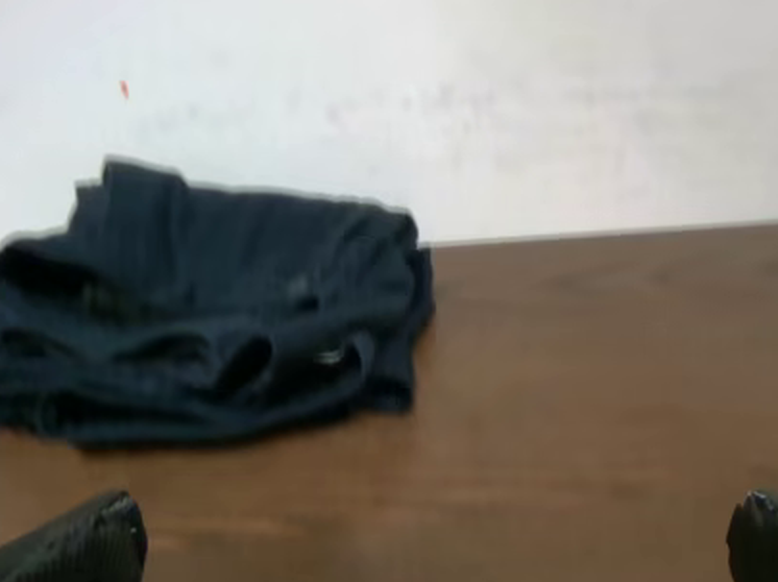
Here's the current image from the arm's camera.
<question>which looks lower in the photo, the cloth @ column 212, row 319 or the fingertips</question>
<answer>the fingertips</answer>
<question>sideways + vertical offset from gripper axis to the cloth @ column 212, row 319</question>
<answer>133 millimeters to the left, then 96 millimeters down</answer>
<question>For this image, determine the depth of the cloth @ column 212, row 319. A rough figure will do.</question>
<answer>about 364 millimeters</answer>
